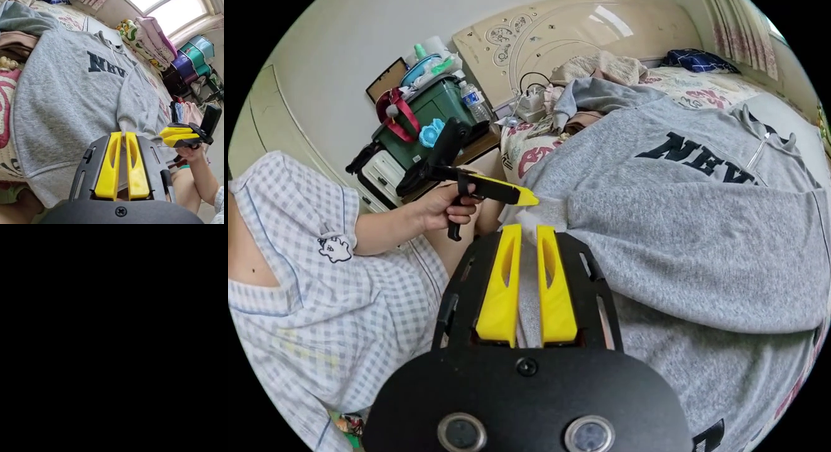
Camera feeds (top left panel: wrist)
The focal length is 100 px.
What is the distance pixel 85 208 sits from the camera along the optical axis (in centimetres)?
4.0

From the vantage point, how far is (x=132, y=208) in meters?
0.038

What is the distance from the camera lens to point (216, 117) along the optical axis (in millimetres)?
164

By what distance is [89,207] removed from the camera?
41 millimetres

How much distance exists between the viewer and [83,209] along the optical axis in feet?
0.129

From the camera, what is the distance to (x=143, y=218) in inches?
1.26

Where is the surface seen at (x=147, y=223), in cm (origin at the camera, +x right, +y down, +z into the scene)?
(1.6, 5.5, 2.9)

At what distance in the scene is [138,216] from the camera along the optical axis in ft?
0.112

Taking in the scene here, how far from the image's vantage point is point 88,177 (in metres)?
0.064

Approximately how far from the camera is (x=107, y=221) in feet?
0.109
